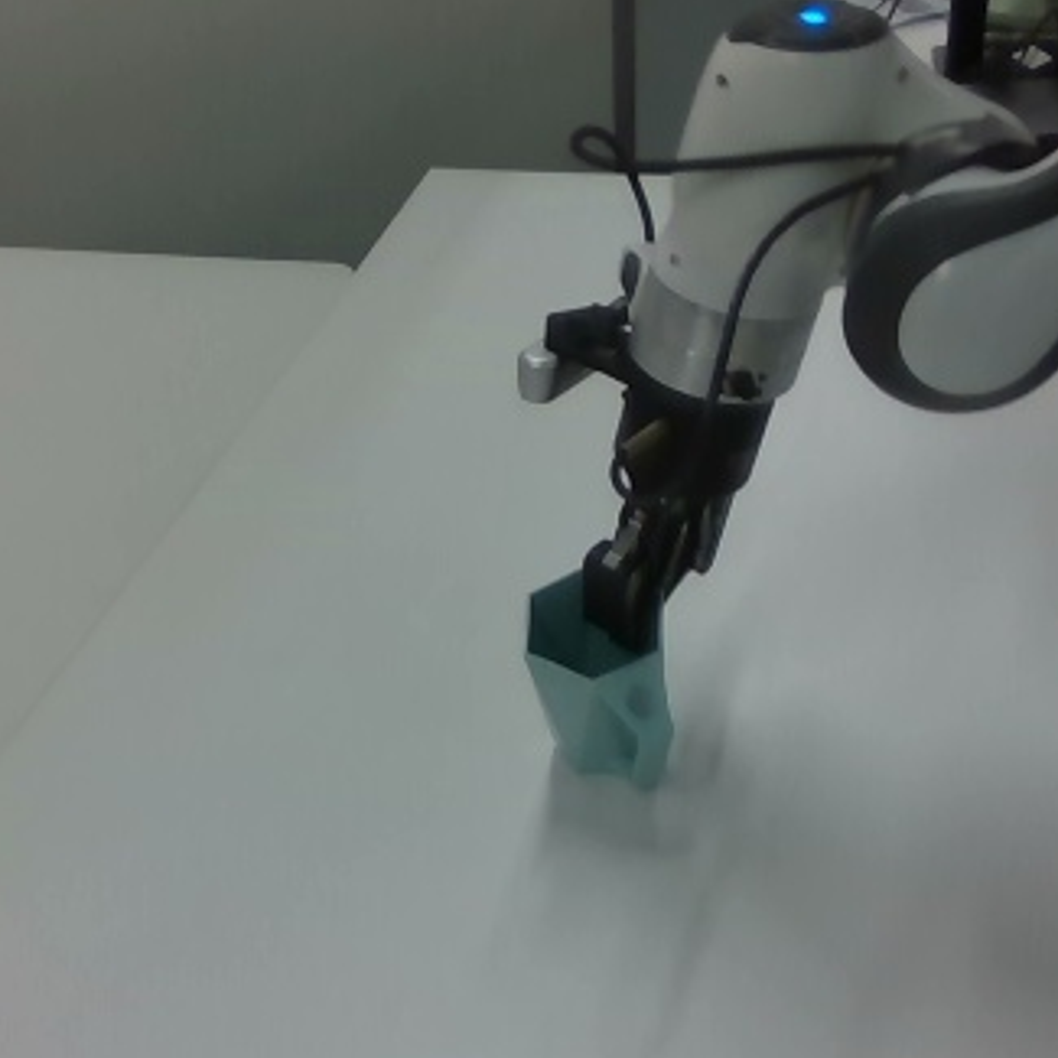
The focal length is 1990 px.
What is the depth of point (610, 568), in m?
1.036
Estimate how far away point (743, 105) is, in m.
0.897
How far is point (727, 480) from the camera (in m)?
1.019
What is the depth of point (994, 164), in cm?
87.6
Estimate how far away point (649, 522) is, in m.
1.031
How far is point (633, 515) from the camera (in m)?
1.037
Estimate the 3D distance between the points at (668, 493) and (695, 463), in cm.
2.7
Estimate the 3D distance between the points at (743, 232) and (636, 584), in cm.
20.2
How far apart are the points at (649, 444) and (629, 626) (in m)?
0.127
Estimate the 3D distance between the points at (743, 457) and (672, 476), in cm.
3.8
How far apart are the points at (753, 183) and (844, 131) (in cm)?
4.5
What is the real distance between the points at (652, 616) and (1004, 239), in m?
0.325
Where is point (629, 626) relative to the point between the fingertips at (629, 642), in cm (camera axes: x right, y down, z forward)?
-0.4, -0.8, -2.4
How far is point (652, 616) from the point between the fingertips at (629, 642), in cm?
3.0
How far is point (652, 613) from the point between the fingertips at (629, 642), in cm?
3.3
